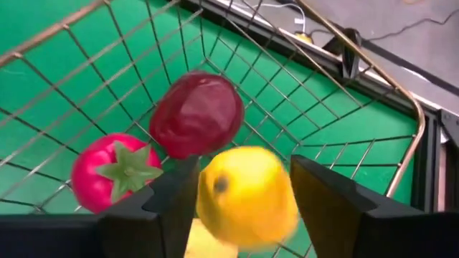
What's the fingertip-to-target distance if the target is the red tomato?
(A) 7cm (B) 11cm (C) 4cm (D) 3cm
(B)
I need the distance between the fingertips and the dark red fruit located at (197, 114).
(A) 10cm (B) 99cm (C) 45cm (D) 21cm
(A)
Work out how far the yellow fruit located at (244, 193) is from the camera's viewpoint.
(A) 10cm (B) 15cm (C) 6cm
(A)
